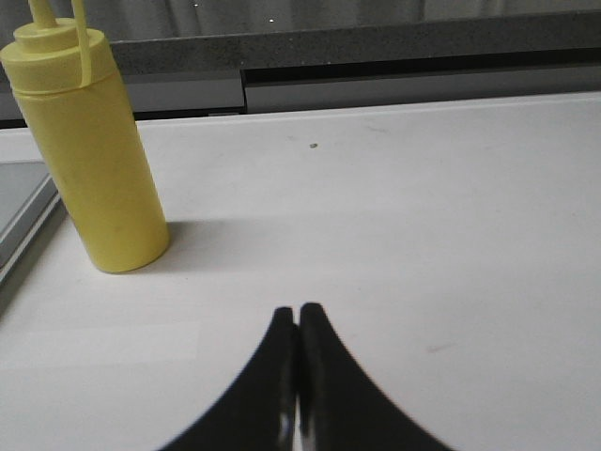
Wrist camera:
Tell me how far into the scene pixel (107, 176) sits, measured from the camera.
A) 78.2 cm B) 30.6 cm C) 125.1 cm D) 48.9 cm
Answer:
B) 30.6 cm
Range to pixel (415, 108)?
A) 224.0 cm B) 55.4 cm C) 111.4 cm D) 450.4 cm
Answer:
B) 55.4 cm
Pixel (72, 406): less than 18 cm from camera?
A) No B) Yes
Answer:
A) No
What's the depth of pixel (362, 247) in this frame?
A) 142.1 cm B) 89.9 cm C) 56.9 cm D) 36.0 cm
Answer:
D) 36.0 cm
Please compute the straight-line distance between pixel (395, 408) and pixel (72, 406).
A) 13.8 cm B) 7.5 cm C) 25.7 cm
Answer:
C) 25.7 cm
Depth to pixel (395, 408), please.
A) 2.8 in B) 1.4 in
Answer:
A) 2.8 in
